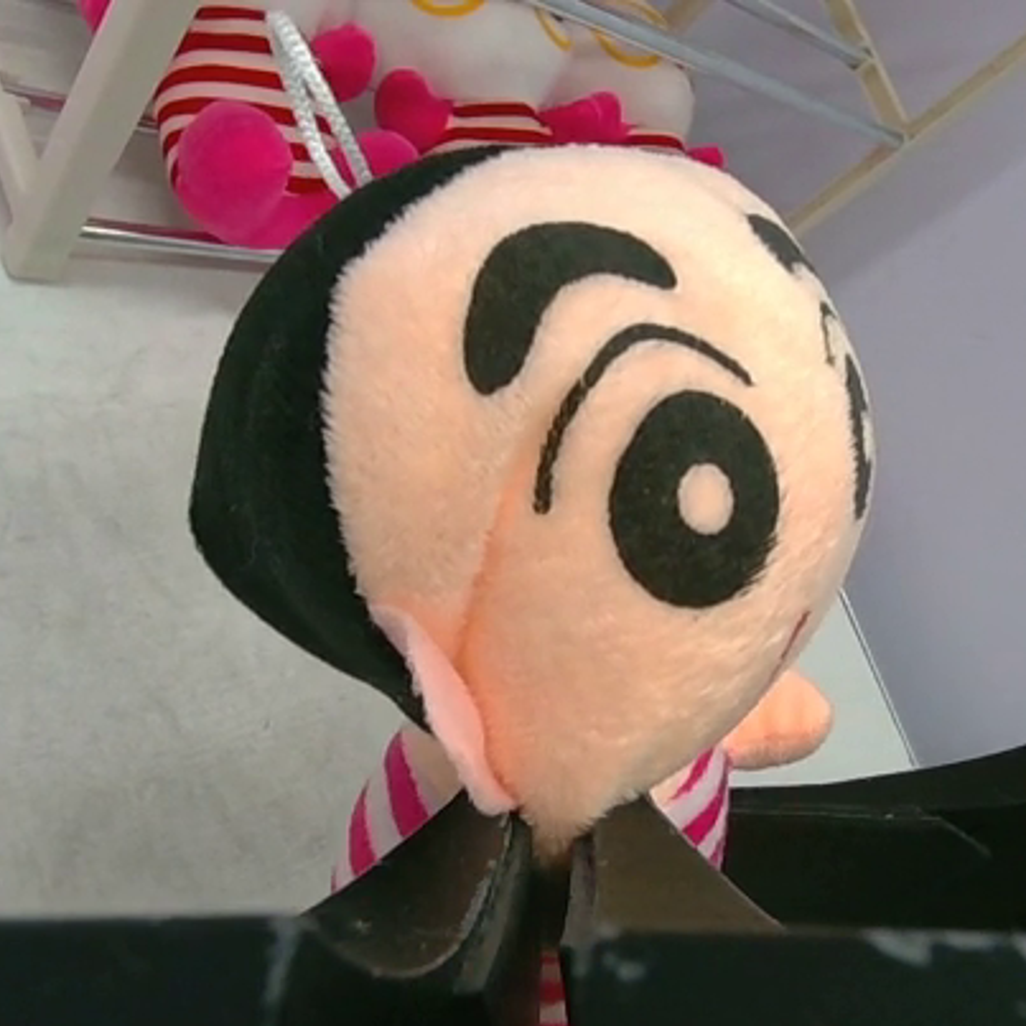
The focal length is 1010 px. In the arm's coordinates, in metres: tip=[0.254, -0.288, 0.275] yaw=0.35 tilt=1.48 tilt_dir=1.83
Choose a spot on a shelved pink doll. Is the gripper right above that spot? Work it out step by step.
Shelved pink doll: pixel (245, 179)
Going straight down, the gripper lands at: (41, 986)
Offset right in the image ≈ -0.037 m, ignoring height (the point only appears right of the landing spot because of the viewpoint)
Offset up in the image ≈ 0.273 m
Image right, in the arm's axes = (cos(yaw), sin(yaw)) = (cos(0.35), sin(0.35)) = (0.939, 0.343)
Image up, in the arm's axes = (-sin(yaw), cos(yaw)) = (-0.343, 0.939)
Move = offset right × image right + offset up × image up = -0.037 × (0.939, 0.343) + 0.273 × (-0.343, 0.939) = (-0.128, 0.244) m
Target = tip + move = (0.254, -0.288) + (-0.128, 0.244) = (0.126, -0.044) m
Distance to move = √((-0.128)² + 0.244²) = 0.276 m
Lined up (within 0.02 m)? 0.276 ≥ 0.02, so no
